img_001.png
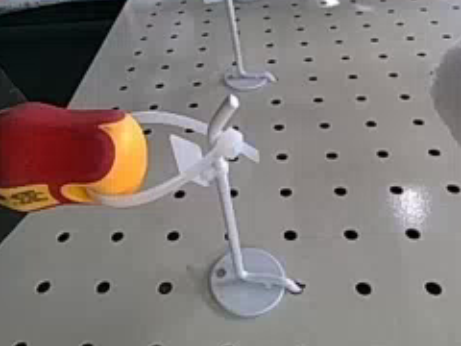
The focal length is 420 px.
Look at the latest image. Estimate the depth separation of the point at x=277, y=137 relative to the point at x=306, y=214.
Roughly 2 in.
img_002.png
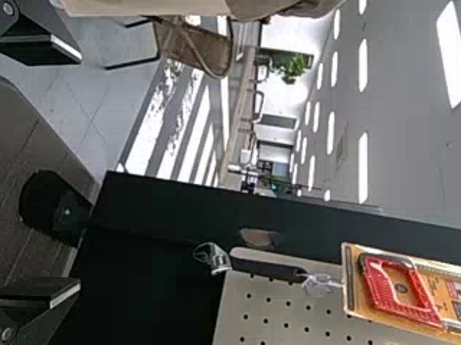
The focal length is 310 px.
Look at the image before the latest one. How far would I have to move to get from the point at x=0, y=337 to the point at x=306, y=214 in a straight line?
That's roughly 6 in.
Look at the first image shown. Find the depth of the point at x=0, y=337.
Estimated at 7 in.
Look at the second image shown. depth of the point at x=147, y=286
Estimated at 19 in.
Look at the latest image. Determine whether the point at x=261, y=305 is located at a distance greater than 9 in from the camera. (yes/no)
yes
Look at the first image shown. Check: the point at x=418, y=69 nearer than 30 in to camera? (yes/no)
yes
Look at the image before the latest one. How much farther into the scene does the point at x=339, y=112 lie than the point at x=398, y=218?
Estimated 3 in.
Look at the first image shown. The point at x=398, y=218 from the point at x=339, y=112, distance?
It comes to 4 in.
